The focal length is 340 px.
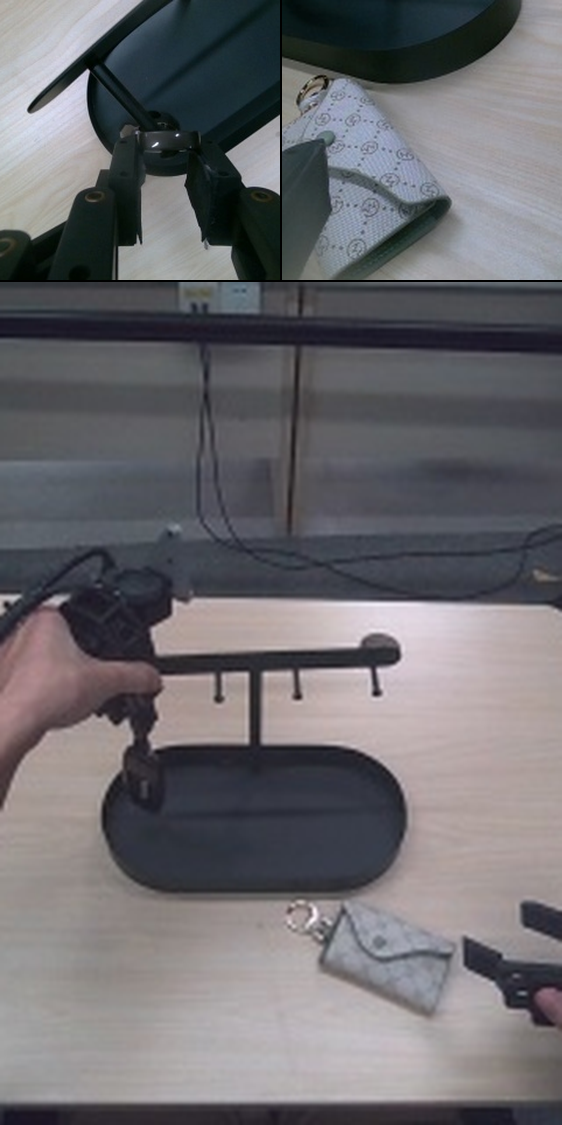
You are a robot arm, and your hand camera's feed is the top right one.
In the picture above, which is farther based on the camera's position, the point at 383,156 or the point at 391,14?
the point at 391,14

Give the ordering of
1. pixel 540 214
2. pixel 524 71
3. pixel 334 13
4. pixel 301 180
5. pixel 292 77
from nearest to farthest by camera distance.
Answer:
pixel 301 180 < pixel 540 214 < pixel 524 71 < pixel 292 77 < pixel 334 13

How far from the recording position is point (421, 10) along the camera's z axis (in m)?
0.268

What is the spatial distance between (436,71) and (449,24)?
0.168 feet

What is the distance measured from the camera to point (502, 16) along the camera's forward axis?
0.709ft

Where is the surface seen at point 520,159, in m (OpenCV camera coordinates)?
(0.049, 0.010, 0.171)

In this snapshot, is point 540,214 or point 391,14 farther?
point 391,14

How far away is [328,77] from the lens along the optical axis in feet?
0.804

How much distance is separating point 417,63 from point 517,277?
13.3 centimetres

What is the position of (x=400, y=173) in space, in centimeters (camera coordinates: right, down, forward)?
(-0.9, 1.5, 15.4)

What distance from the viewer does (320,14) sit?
0.311 metres

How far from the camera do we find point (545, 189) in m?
0.158

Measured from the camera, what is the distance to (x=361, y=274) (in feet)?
0.510

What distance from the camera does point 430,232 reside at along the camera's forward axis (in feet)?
0.531

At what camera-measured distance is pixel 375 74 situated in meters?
0.227

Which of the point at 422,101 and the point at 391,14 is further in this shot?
the point at 391,14

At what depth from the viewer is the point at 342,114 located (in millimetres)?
187

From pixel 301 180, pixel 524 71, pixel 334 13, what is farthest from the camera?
pixel 334 13

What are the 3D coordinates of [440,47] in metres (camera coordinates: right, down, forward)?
(0.011, -0.055, 0.205)

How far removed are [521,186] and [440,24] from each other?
0.143 metres

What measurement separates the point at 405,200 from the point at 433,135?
0.059m

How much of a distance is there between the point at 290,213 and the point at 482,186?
0.111 meters

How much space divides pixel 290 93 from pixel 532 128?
176mm
